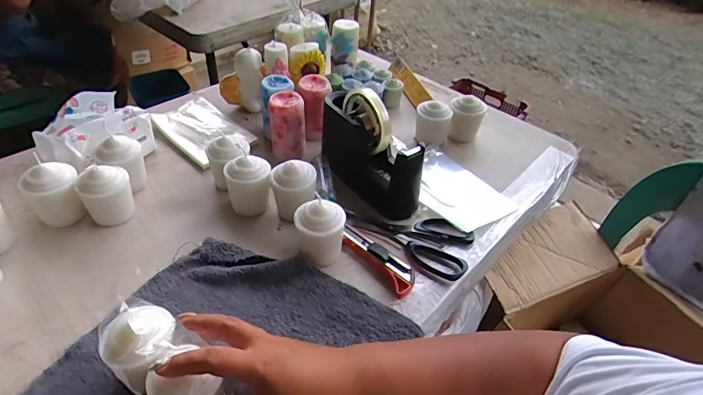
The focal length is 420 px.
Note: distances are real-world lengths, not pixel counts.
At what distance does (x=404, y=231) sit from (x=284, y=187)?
0.163 metres

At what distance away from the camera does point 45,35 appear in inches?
46.21

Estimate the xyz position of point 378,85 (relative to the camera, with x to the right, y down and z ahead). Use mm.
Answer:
(49, -203, 756)

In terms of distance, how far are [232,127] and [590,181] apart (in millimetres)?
1814

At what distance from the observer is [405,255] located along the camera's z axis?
1.663 ft

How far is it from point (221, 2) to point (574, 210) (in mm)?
1008

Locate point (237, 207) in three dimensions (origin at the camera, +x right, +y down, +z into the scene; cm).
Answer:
(-15.0, 1.3, 54.9)

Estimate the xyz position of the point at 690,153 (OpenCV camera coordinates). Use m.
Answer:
(1.760, -0.227, 2.169)

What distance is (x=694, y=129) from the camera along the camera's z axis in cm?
220.0

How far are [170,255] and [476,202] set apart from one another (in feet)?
1.398

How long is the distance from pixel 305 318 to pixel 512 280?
1.133 feet

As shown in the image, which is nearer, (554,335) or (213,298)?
(554,335)

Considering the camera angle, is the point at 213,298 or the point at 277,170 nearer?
the point at 213,298

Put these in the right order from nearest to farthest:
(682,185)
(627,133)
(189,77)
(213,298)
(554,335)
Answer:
1. (554,335)
2. (213,298)
3. (682,185)
4. (189,77)
5. (627,133)

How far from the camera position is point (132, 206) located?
533 mm

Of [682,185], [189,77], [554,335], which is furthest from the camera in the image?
[189,77]

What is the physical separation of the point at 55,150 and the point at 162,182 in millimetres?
134

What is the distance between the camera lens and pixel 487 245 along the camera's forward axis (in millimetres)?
537

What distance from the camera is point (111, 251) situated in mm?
494

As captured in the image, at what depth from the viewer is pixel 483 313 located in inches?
22.95

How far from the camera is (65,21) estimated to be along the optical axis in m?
1.359

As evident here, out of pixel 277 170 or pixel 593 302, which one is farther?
pixel 593 302

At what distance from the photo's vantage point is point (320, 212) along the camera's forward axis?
46.1 cm
